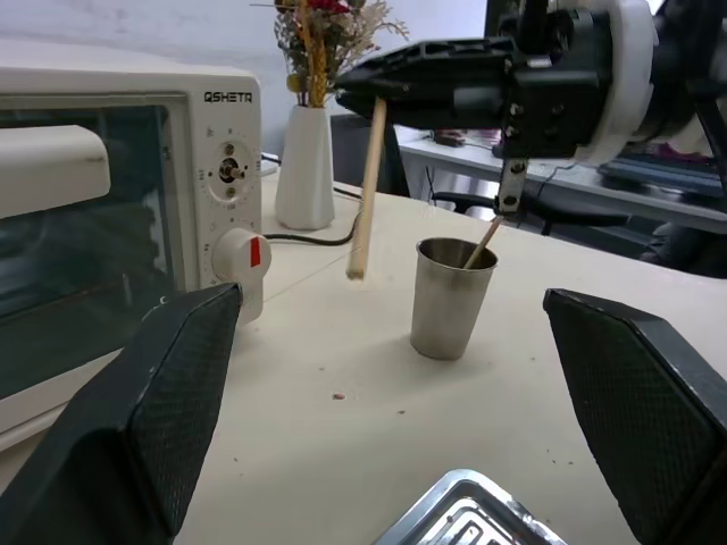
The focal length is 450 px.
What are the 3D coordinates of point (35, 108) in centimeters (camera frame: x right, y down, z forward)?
(-13.4, -6.9, 18.0)

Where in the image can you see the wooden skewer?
[366,187]

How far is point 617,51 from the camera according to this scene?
0.163 m

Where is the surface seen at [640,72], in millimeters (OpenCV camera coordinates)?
(102, -75, 162)

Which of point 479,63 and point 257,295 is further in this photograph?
point 257,295

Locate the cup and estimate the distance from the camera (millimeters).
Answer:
(452, 298), 336 millimeters

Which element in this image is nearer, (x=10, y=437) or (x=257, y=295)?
(x=10, y=437)

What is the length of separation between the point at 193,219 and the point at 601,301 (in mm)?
244

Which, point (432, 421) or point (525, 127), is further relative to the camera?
point (432, 421)

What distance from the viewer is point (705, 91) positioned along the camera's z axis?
6.49 inches

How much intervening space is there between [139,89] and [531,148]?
18.4 cm

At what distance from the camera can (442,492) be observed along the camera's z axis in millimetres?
245

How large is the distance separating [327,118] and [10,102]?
1.379ft

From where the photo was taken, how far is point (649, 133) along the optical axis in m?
0.184

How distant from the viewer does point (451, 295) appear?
33.5 centimetres

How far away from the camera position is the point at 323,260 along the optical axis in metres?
0.526

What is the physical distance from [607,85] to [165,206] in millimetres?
227

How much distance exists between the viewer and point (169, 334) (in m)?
0.070

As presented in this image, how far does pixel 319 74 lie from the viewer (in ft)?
1.731
